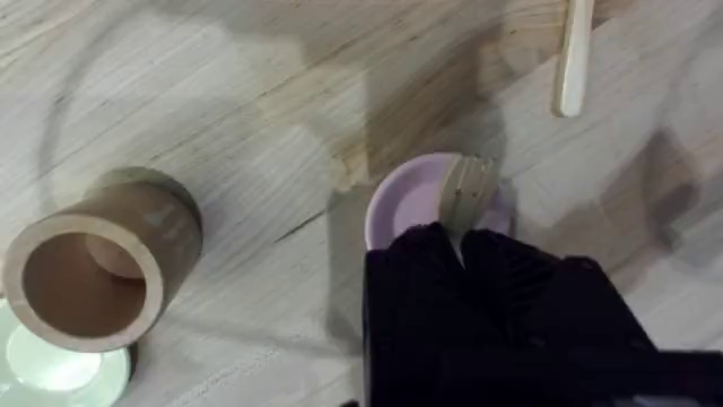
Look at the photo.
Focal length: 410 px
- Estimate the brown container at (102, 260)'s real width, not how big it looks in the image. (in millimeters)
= 55
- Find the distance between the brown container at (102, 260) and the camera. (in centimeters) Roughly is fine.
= 20
